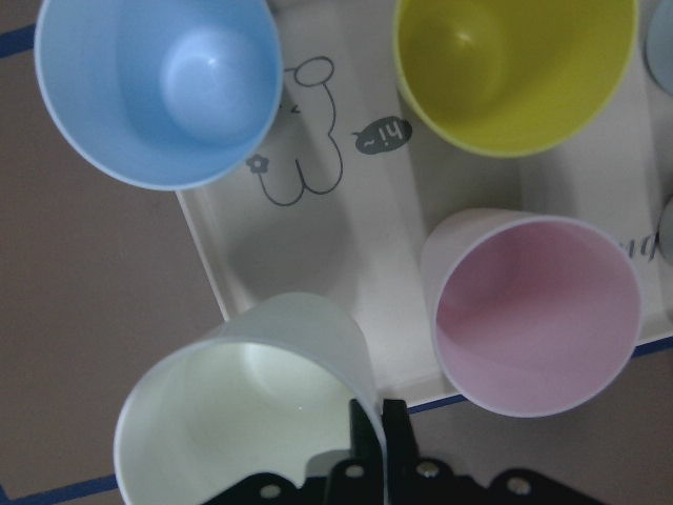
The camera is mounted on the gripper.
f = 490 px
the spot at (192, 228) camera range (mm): 243
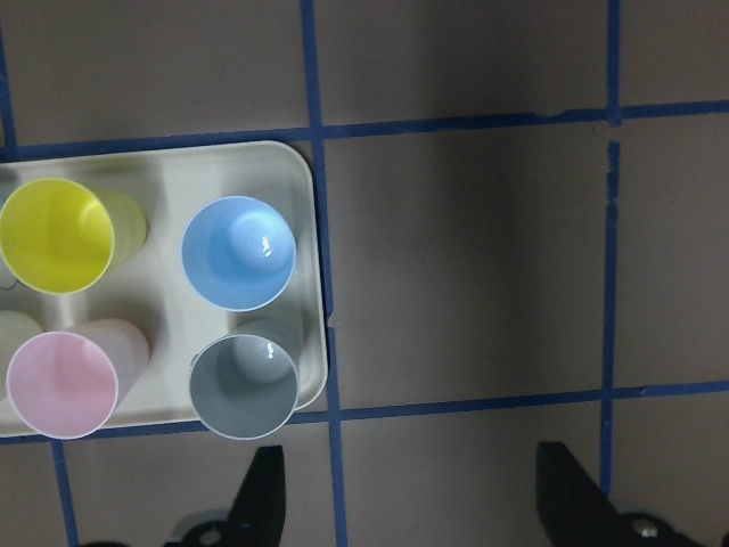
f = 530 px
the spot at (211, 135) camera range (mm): 418
